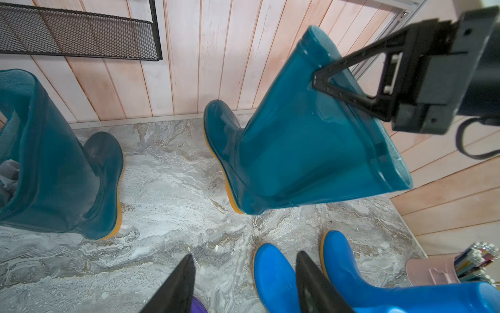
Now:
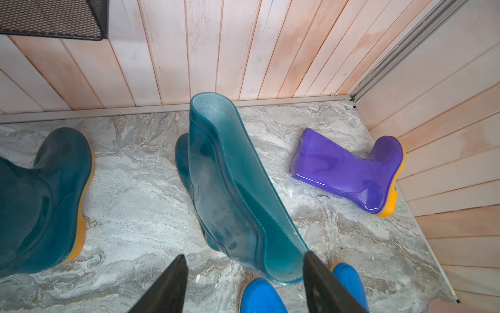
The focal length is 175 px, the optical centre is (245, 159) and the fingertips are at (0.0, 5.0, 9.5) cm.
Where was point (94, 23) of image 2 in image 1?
[151, 50]
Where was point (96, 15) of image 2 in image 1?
[155, 42]
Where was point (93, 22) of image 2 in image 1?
[151, 49]
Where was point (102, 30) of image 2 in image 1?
[158, 54]
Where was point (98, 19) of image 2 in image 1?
[156, 45]
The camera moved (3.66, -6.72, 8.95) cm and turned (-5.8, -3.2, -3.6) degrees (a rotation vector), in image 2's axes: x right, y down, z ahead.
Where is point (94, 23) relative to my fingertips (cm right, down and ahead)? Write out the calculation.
In image 1: (151, 50)
Lens distortion: small
Corrected for the turn = (151, 50) rotated by (5.8, 3.2, 3.6) degrees = (165, 21)
Shift in x = 165 - 94 = 71 px
Pixels from centre = 165 - 245 = -80 px
Depth = (focal length · move right - pixels from centre · move ahead) / shift = (175 · 3.66 - (-80) · 8.95) / 71 = (640.5 - (-716)) / 71 = 1356.5 / 71 = 19.1 cm
Right of the camera ≈ -16.5 cm
Down from the camera ≈ -14.0 cm
From the fingertips = (right, down, depth) - fingertips = (-16.5, -14.0, 19.1) - (0.0, 5.0, 9.5) = (-16.5, -19.0, 9.6) cm
Between the fingers? no
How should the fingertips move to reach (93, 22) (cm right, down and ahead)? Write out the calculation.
In image 1: (151, 49)
Lens distortion: small
Corrected for the turn = (151, 49) rotated by (5.8, 3.2, 3.6) degrees = (165, 20)
Shift in x = 165 - 93 = 72 px
Pixels from centre = 165 - 245 = -80 px
Depth = (focal length · move right - pixels from centre · move ahead) / shift = (175 · 3.66 - (-80) · 8.95) / 72 = (640.5 - (-716)) / 72 = 1356.5 / 72 = 18.8 cm
Right of the camera ≈ -16.3 cm
Down from the camera ≈ -13.8 cm
From the fingertips = (right, down, depth) - fingertips = (-16.3, -13.8, 18.8) - (0.0, 5.0, 9.5) = (-16.3, -18.8, 9.3) cm
Between the fingers? no
